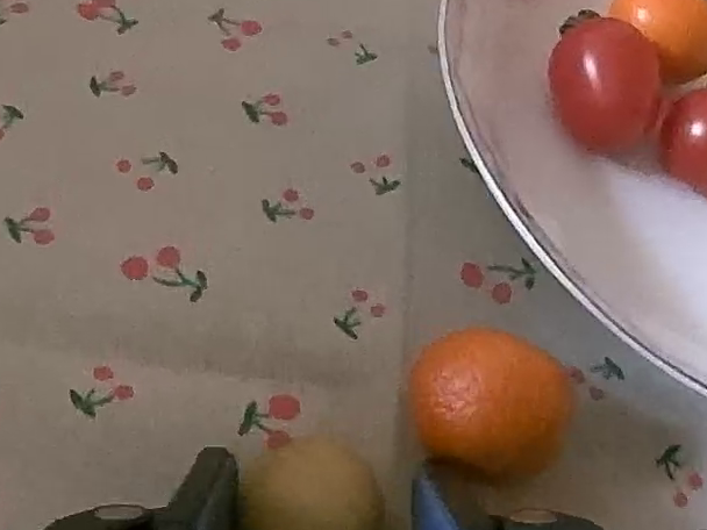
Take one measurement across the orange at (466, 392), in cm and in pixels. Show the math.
True size ≈ 3.4 cm
Endpoints: (409, 372), (566, 429)
Size in pixels = √((566 − 409)² + (429 − 372)²) = 167 px
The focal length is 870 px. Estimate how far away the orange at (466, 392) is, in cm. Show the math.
Depth = focal length × true size / size in pixels = 870 × 3.4 / 167 = 17.7 cm
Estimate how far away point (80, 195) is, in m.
0.202
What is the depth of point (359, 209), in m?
0.215
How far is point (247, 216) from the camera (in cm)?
20.8
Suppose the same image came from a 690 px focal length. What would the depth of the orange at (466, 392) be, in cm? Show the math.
Depth = focal length × true size / size in pixels = 690 × 3.4 / 167 = 14.0 cm
